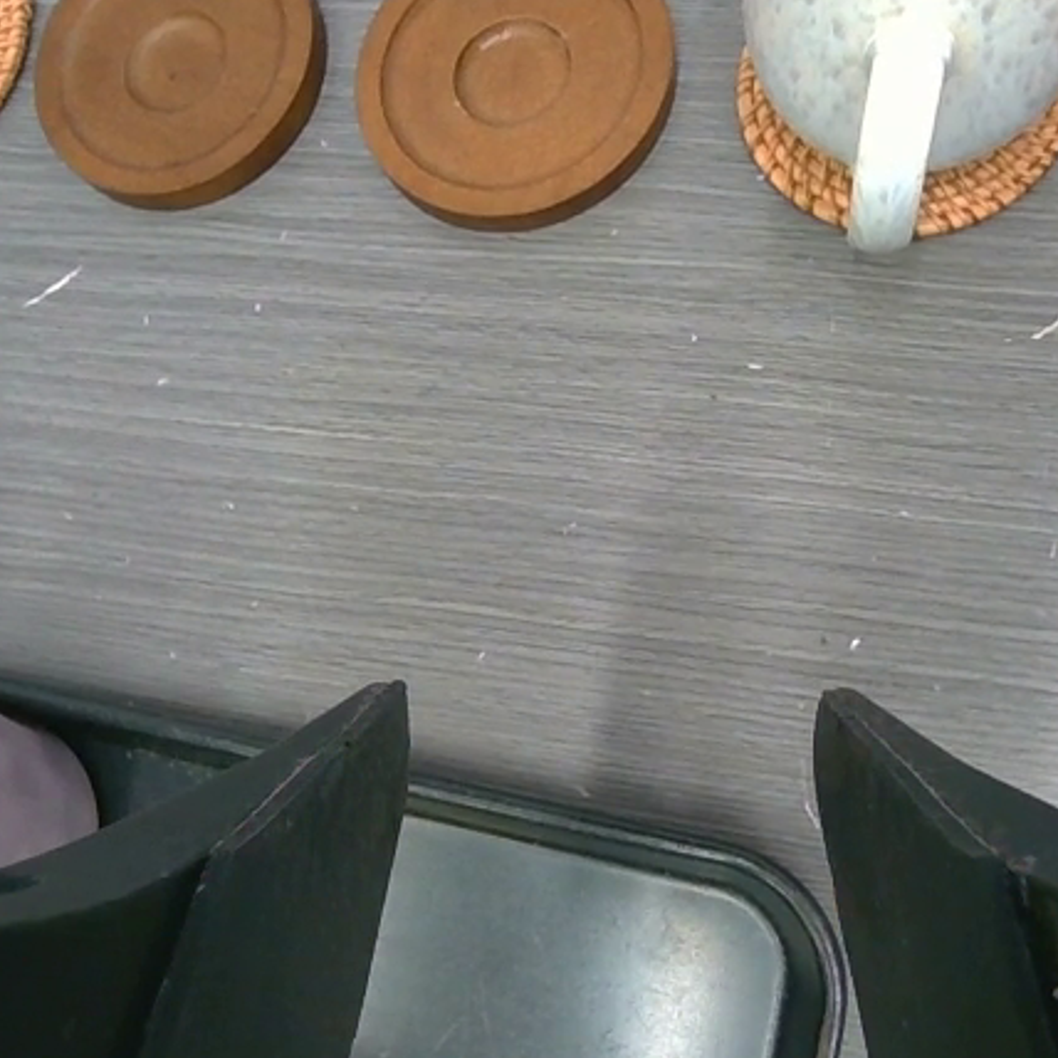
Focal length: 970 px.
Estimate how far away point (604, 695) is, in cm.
29.4
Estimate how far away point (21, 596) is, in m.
0.332
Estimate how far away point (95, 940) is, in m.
0.063
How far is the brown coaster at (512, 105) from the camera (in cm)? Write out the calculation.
True span ≈ 10.5 cm
Opposite edges: (359, 108), (668, 108)
Span in the image = 668 − 359 = 309 px
Distance from the camera = focal length × true span / span in the image = 970 × 10.5 / 309 = 33.0 cm
